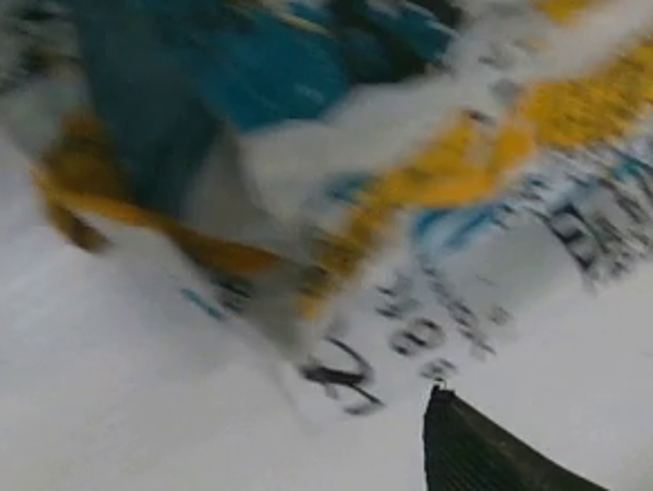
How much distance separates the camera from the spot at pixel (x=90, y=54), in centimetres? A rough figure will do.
17 centimetres.
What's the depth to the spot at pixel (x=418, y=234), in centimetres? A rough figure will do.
21 centimetres.
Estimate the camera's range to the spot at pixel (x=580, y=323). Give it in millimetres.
326 millimetres.
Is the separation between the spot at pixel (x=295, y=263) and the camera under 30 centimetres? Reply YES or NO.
YES.
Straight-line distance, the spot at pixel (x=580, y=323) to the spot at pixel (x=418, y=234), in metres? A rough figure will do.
0.14 metres.
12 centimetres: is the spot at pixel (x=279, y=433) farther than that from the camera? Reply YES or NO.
YES.
